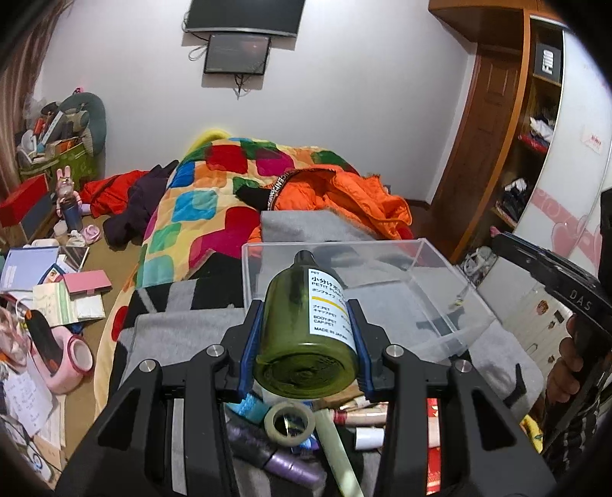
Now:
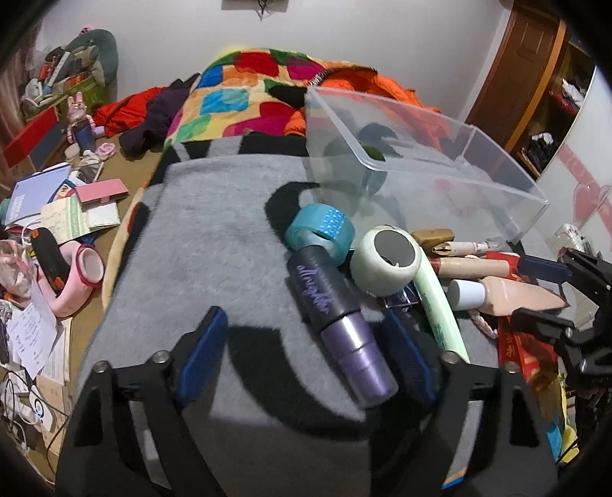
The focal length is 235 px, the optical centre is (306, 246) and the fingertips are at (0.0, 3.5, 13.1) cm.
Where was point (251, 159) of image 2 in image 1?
[199, 316]
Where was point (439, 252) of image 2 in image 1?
[345, 409]
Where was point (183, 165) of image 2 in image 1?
[146, 317]
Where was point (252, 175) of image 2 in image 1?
[200, 334]
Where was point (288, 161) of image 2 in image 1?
[231, 316]
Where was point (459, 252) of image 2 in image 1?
[369, 403]
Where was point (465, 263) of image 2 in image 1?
[370, 414]
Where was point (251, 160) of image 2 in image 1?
[200, 317]
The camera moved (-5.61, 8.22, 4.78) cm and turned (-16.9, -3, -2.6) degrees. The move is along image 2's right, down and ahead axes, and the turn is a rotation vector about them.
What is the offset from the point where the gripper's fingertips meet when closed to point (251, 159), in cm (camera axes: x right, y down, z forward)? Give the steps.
Same point in image 1: (199, 316)
Lens distortion: too large to triangulate
Estimated depth ≈ 20.8 cm
Right of the camera ≈ -5.2 cm
Down from the camera ≈ -8.2 cm
From the fingertips = (right, down, depth) - fingertips = (-5.2, -8.2, 20.8) - (0.0, 3.5, 13.1) = (-5.2, -11.7, 7.7) cm
If I closed now, would that point be between the fingertips? no
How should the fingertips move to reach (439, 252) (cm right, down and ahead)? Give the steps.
Same point in image 1: (345, 409)
Lens distortion: too large to triangulate
Estimated depth ≈ 14.8 cm
Right of the camera ≈ 9.5 cm
Down from the camera ≈ 0.4 cm
From the fingertips = (right, down, depth) - fingertips = (9.5, 0.4, 14.8) - (0.0, 3.5, 13.1) = (9.5, -3.1, 1.7) cm
If I closed now, would that point be between the fingertips? no
